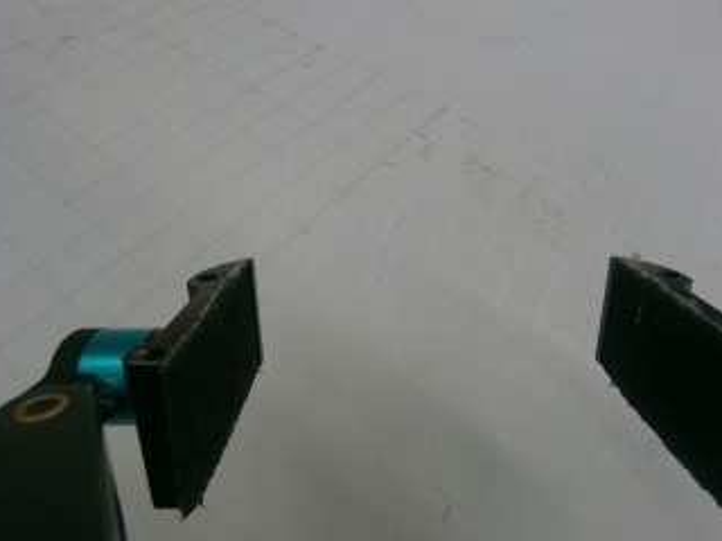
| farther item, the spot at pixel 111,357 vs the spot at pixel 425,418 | The spot at pixel 425,418 |
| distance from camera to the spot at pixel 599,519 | 12.3 cm |
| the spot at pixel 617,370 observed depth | 9.3 cm |
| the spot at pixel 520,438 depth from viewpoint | 13.5 cm |
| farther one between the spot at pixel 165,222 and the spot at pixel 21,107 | The spot at pixel 21,107 |
